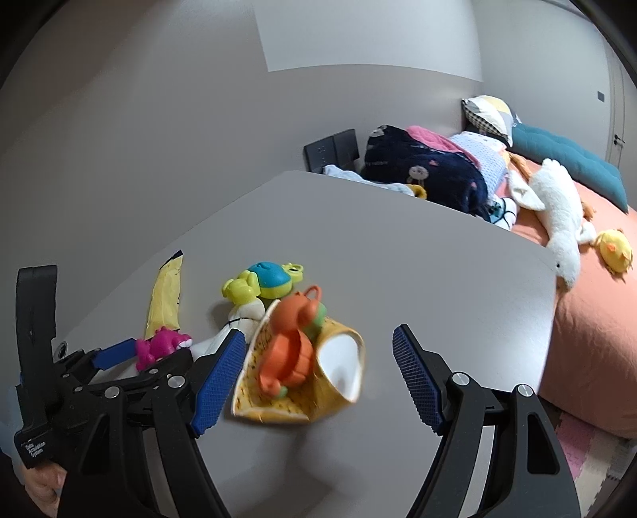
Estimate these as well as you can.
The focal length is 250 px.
<question>Find the depth of the spot at (359, 138).
A) 268 centimetres B) 162 centimetres C) 59 centimetres D) 98 centimetres</question>
<answer>C)</answer>
<question>Tell me how far into the scene the spot at (213, 462) sits, measured from the camera.
A) 40 centimetres B) 22 centimetres C) 12 centimetres</question>
<answer>C)</answer>
<question>checking depth order, the spot at (455, 213) or the spot at (158, 315) nearer the camera?
A) the spot at (455, 213) B) the spot at (158, 315)</question>
<answer>B)</answer>
<question>Compared to the spot at (483, 226), how much farther from the lens is the spot at (421, 172)?
A) 20 centimetres B) 30 centimetres</question>
<answer>A)</answer>
<question>Please estimate how far the spot at (213, 462) lies from the spot at (483, 226).
A) 37 centimetres B) 74 centimetres</question>
<answer>A)</answer>
<question>For this image, determine the depth of the spot at (395, 238).
A) 57 centimetres B) 27 centimetres C) 6 centimetres D) 13 centimetres</question>
<answer>B)</answer>
